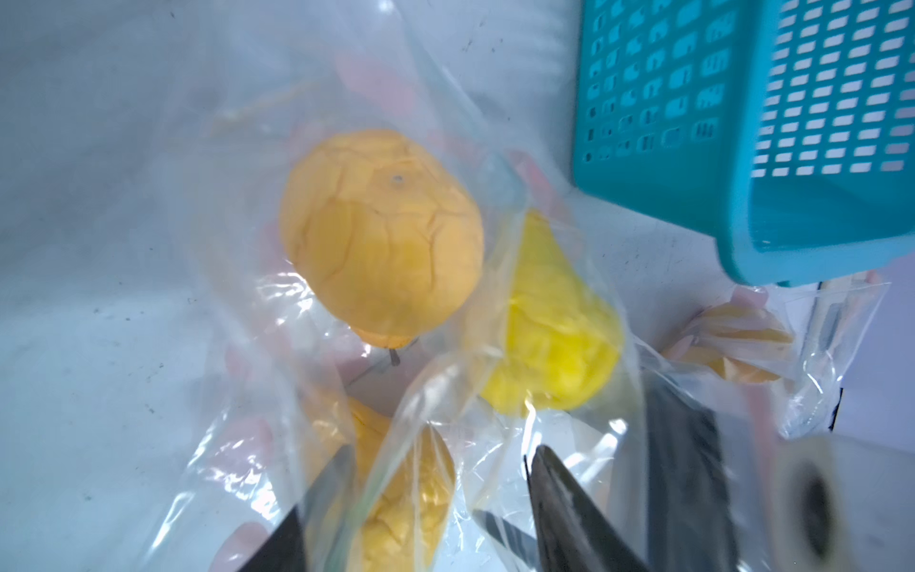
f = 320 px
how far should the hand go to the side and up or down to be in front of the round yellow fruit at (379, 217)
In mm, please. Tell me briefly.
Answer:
22 mm left and 60 mm up, roughly.
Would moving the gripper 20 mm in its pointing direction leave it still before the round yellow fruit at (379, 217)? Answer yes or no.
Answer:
Yes
